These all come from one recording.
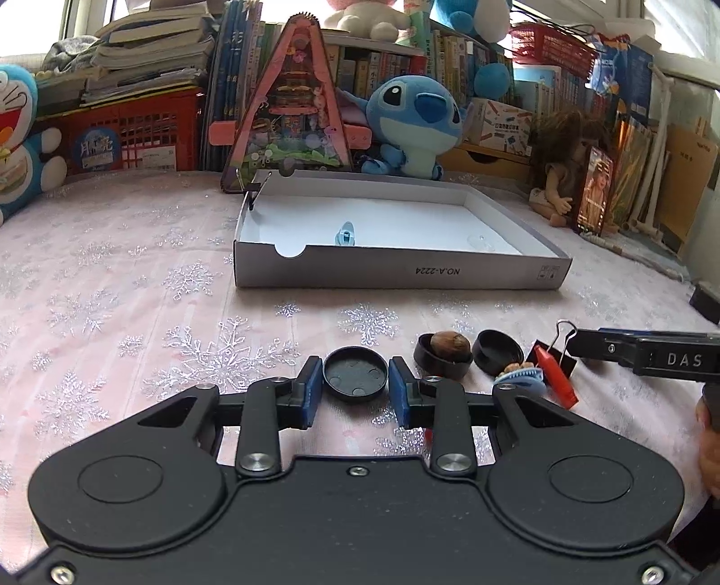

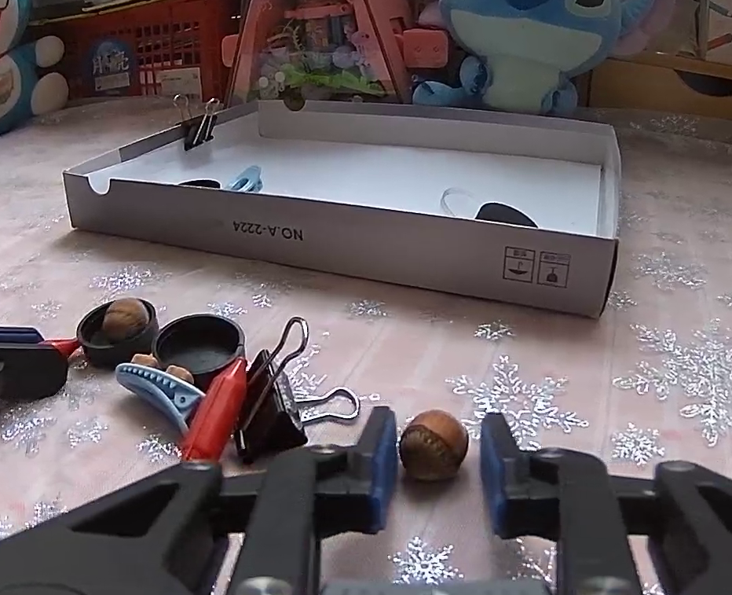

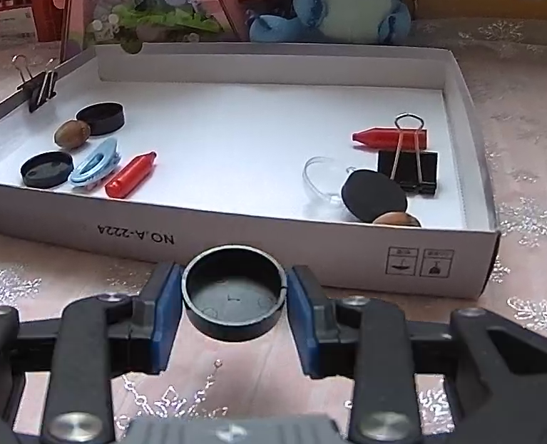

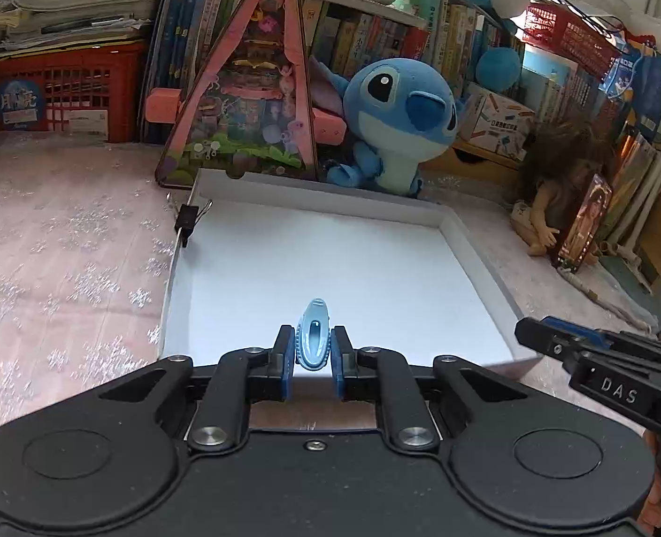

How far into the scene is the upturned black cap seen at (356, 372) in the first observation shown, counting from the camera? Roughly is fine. Approx. 17 cm.
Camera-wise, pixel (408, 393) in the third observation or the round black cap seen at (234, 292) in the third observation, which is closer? Pixel (408, 393) in the third observation.
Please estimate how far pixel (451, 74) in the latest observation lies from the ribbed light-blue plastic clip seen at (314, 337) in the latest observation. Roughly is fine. Approx. 52 cm.
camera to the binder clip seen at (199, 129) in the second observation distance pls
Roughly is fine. Approx. 42 cm.
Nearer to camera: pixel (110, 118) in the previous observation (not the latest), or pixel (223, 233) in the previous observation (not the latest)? Pixel (223, 233) in the previous observation (not the latest).
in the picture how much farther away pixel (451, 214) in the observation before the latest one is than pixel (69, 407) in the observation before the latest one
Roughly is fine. Approx. 20 cm.
